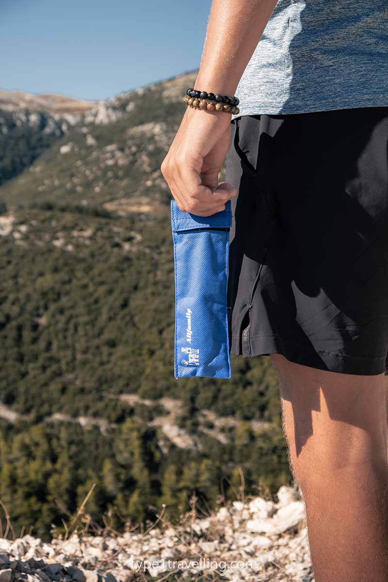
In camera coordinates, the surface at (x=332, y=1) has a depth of ninety-four centimetres.
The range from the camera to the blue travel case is ninety-seven centimetres.
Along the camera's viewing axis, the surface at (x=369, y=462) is ninety-six centimetres out.
